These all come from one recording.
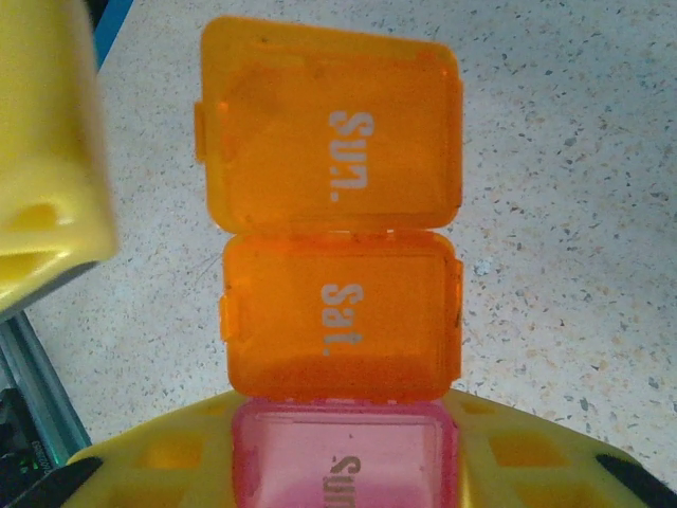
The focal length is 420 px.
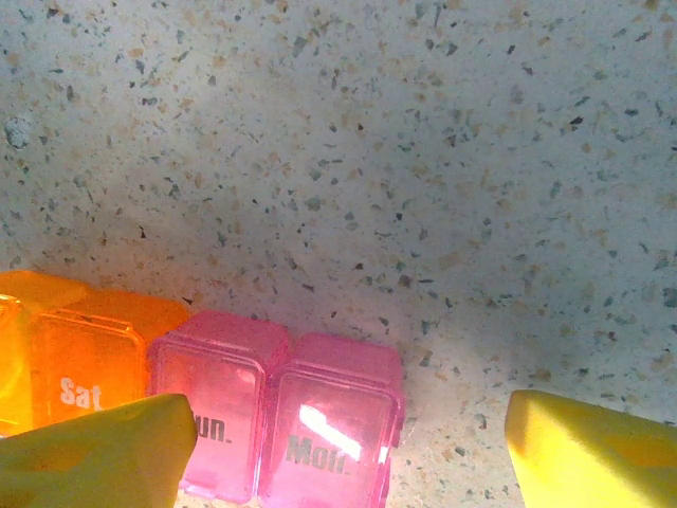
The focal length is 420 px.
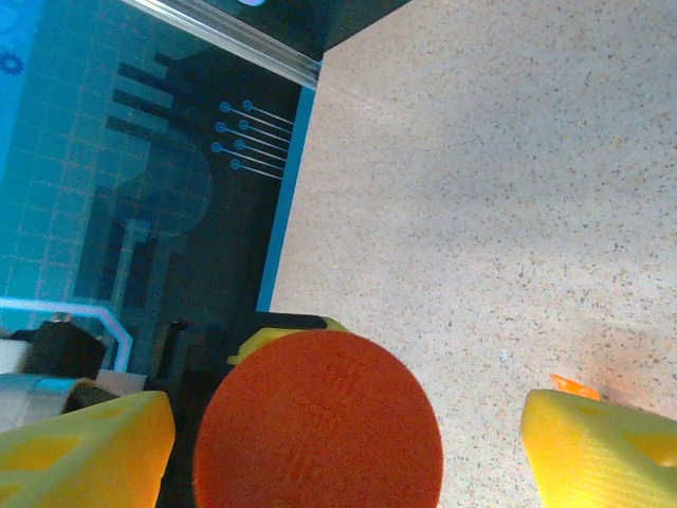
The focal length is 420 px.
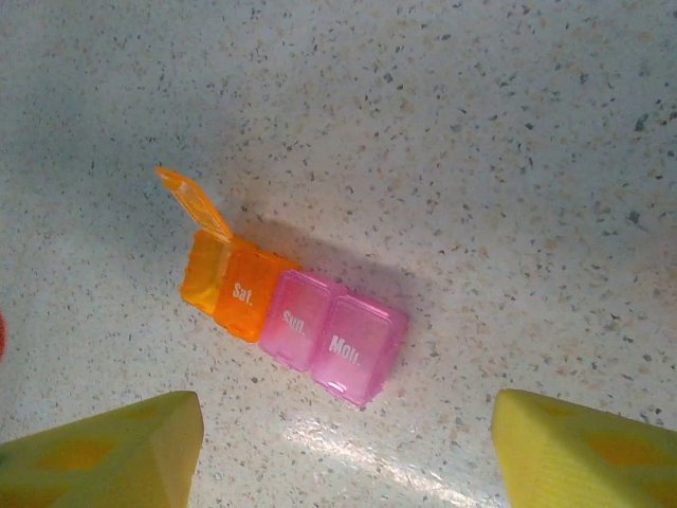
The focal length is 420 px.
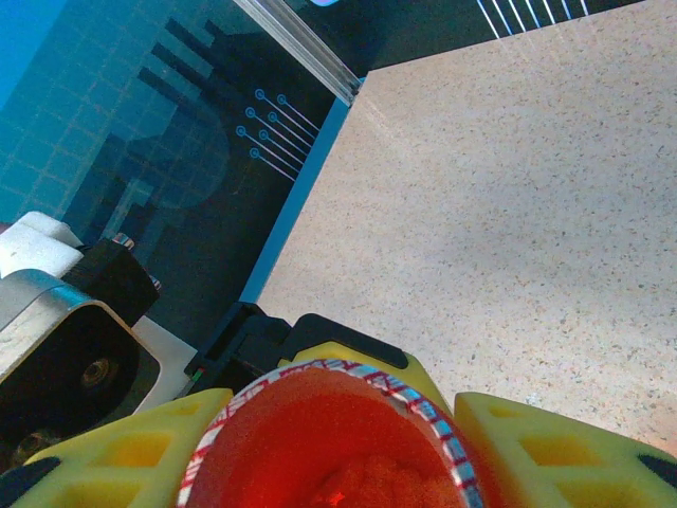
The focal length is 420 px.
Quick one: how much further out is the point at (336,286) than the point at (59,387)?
0.479 m
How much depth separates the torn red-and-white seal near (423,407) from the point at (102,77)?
0.503 m
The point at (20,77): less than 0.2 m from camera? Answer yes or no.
no
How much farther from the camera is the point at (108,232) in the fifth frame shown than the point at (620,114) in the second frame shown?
0.515 m
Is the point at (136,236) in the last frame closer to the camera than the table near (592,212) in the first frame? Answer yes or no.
no
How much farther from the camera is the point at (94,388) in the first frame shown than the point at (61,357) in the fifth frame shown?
0.258 m
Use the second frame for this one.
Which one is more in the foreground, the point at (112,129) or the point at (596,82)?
the point at (596,82)
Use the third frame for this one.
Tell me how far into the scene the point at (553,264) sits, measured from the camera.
0.330 m
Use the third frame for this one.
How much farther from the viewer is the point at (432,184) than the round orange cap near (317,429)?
0.378 m
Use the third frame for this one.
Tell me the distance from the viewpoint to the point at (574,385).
0.254 m
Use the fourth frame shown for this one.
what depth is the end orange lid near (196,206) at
0.183 m
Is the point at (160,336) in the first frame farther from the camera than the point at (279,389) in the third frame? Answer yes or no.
yes
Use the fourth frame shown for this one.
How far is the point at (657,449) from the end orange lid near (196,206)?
0.173 m
